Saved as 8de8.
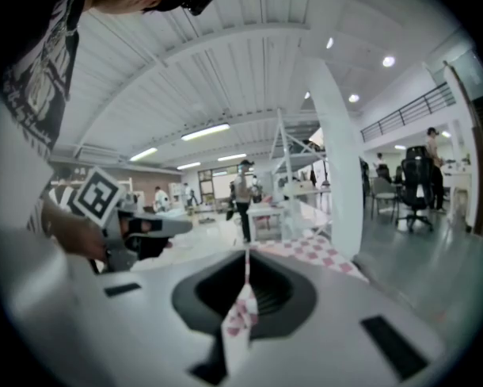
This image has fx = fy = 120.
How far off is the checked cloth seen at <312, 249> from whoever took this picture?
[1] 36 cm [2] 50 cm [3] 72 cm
3
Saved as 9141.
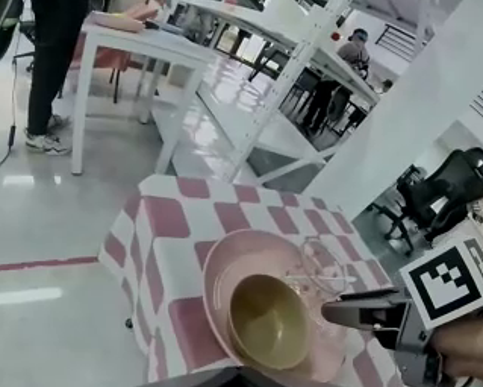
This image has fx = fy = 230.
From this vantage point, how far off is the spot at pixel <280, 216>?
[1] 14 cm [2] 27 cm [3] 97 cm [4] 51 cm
4
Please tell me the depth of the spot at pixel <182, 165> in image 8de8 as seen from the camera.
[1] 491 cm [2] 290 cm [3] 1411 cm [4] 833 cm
1
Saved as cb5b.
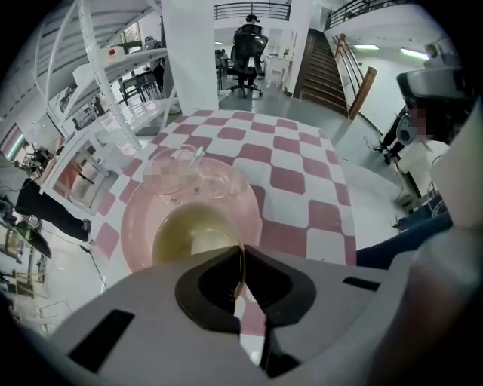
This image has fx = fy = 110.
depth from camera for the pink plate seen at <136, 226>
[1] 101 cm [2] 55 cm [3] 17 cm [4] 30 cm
3
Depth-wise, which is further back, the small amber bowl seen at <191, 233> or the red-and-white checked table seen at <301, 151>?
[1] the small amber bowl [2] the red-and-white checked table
2
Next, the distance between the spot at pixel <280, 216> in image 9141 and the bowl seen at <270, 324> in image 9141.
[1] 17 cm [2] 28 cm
2
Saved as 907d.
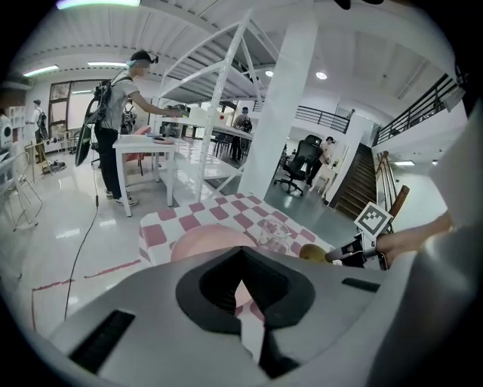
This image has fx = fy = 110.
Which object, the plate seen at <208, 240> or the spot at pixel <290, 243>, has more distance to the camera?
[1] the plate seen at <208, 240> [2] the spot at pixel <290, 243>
2
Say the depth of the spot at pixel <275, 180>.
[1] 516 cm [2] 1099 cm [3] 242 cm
3
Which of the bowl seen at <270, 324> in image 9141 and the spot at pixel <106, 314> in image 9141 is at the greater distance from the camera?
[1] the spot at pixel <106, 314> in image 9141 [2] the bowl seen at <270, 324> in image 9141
1
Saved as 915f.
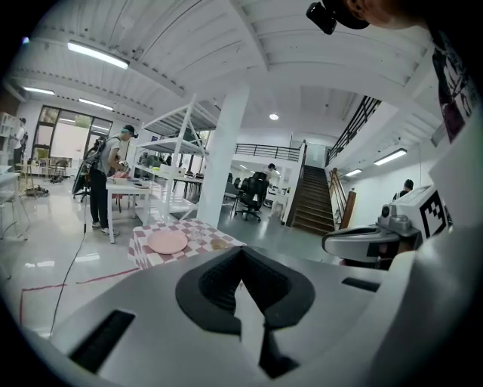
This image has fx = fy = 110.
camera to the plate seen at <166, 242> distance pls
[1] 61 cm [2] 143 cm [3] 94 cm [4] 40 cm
1
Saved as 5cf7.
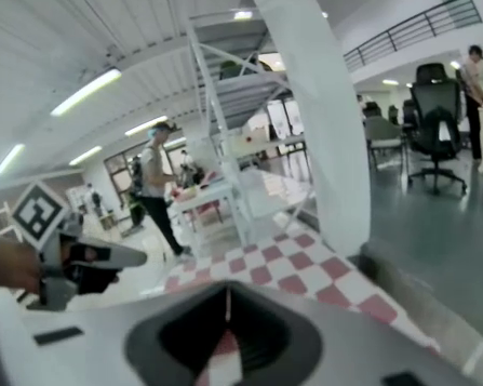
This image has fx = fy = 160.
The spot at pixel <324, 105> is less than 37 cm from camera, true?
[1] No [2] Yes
1
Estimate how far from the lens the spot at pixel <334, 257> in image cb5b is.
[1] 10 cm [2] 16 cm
2
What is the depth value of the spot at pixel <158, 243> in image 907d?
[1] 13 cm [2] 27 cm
2
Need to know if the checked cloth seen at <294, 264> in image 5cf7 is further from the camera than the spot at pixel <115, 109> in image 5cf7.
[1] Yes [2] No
2
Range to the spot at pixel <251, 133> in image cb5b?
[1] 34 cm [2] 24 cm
1
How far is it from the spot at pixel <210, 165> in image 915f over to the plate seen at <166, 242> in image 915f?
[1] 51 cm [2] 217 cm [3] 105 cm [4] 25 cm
3
